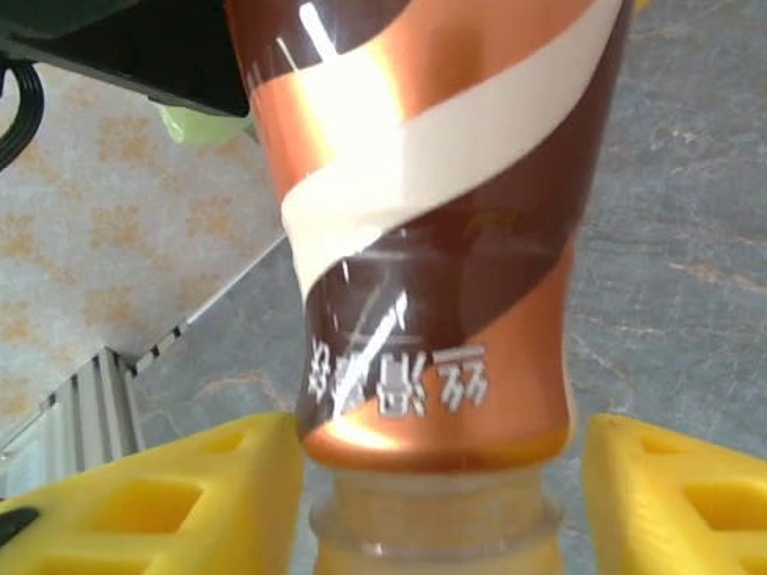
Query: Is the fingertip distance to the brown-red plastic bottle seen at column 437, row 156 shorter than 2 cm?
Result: nope
